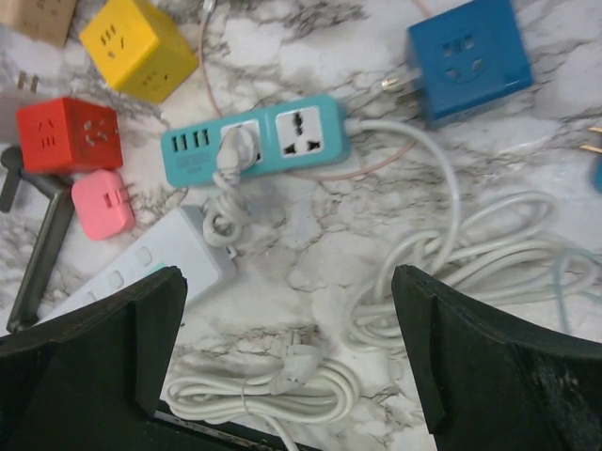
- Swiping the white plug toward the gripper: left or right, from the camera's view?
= right
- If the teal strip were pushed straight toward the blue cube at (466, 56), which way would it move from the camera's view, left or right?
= right
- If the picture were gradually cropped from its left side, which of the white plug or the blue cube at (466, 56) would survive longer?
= the blue cube
